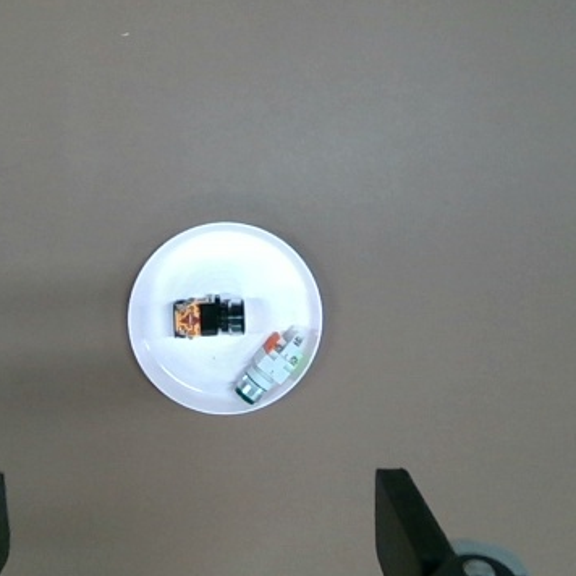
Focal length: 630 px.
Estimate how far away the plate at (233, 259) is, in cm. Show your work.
Actual size ≈ 18.5 cm
Edge pixels: (128, 317), (321, 317)
Apparent size = 321 - 128 = 193 px
Depth = focal length × actual size / apparent size = 630 × 18.5 / 193 = 60.4 cm
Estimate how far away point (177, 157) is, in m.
0.601
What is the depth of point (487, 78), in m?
0.607
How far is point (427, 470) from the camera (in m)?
0.630
